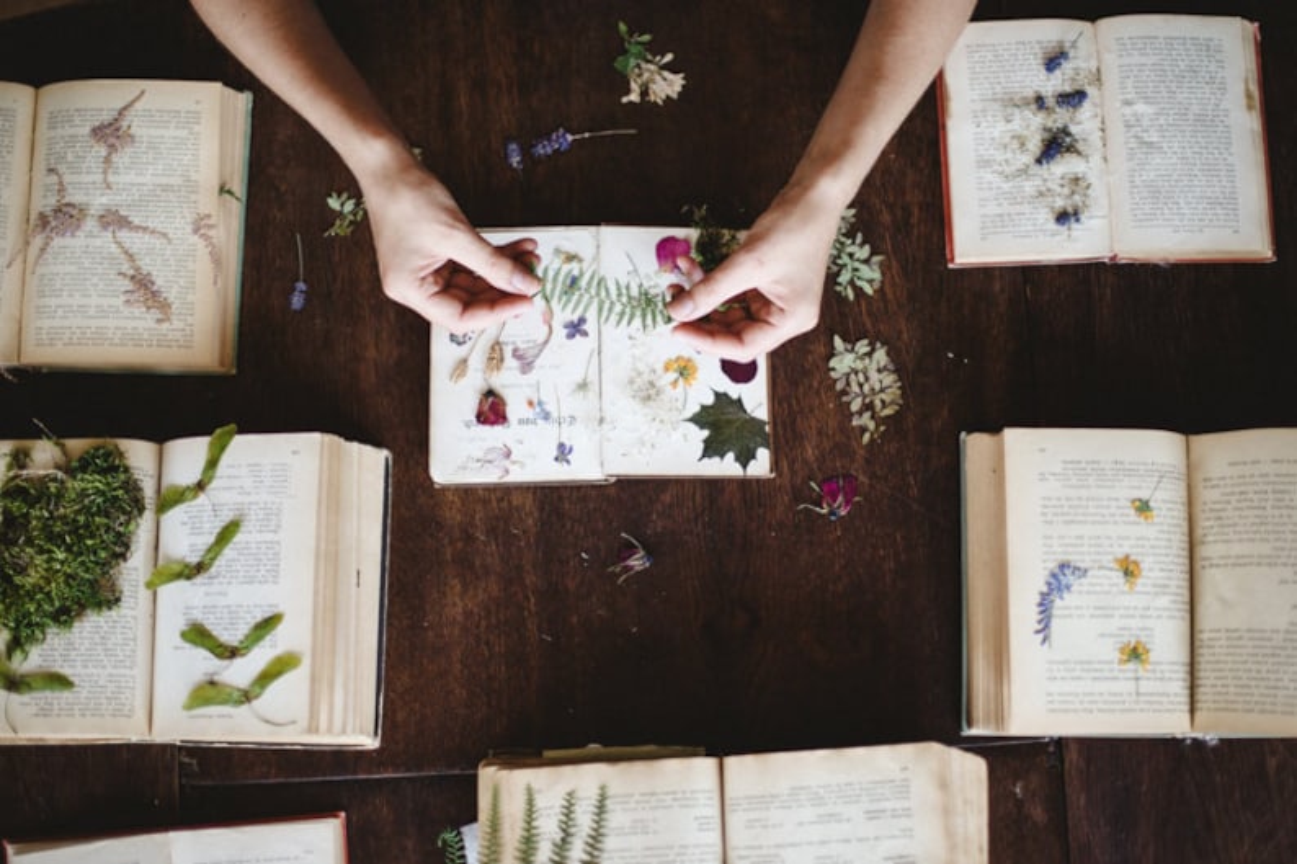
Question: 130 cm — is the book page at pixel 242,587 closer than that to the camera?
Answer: Yes

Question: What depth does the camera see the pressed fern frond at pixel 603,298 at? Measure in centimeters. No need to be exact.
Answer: Around 75 cm

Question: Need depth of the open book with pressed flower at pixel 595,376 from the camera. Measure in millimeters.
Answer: Around 751 mm

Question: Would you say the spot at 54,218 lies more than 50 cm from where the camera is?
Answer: Yes

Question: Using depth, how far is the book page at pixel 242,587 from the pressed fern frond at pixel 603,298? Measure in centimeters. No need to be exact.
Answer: Around 27 cm

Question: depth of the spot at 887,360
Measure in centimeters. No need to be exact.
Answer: Around 76 cm

